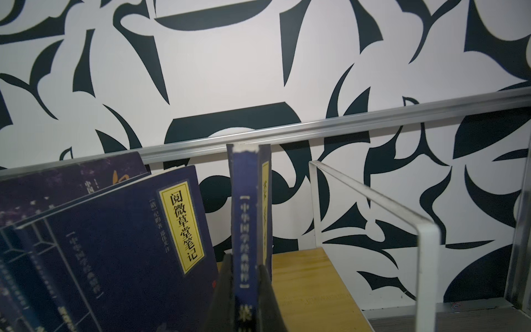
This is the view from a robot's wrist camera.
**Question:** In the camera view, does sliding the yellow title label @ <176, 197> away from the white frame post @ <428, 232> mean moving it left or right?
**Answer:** Left

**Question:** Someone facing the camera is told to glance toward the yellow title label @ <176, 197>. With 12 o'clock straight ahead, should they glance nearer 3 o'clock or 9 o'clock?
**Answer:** 3 o'clock

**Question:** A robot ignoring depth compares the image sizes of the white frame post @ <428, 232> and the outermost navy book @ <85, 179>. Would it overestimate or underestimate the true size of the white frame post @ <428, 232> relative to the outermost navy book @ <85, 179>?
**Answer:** Overestimate

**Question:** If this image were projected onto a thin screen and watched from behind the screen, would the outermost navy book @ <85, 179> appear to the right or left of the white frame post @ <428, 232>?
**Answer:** Right

